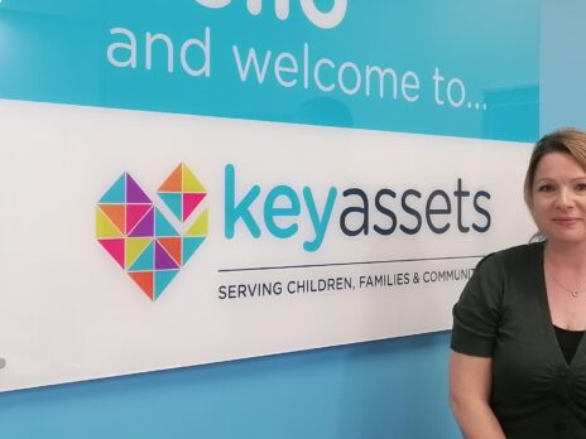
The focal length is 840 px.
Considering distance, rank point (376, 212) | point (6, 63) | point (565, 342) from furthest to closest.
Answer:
point (376, 212), point (565, 342), point (6, 63)

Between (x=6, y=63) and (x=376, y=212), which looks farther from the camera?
(x=376, y=212)

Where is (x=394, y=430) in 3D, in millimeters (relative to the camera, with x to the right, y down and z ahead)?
(263, 545, 2149)

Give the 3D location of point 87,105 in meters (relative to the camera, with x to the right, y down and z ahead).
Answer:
(-0.37, -0.21, 1.55)

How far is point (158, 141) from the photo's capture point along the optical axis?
164cm

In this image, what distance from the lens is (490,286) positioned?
5.93 ft

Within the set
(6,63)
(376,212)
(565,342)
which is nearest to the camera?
(6,63)

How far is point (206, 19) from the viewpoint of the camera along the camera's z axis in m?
1.71

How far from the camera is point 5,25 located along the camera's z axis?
1.45m

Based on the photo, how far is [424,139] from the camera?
213cm

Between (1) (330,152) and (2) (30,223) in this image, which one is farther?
(1) (330,152)

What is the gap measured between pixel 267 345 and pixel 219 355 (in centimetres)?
13

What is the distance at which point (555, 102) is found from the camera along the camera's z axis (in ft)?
8.26

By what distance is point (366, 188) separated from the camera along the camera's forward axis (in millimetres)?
2001

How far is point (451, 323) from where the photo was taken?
7.41 feet

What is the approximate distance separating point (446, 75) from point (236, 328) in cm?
90

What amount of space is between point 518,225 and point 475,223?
21 centimetres

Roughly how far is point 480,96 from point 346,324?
76 cm

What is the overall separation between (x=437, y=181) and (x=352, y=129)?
0.33m

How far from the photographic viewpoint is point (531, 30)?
2.40m

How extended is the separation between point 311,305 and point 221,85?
0.54m

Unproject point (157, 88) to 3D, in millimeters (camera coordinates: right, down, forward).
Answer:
(-262, -254, 1638)

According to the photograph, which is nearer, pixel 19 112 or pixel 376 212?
pixel 19 112
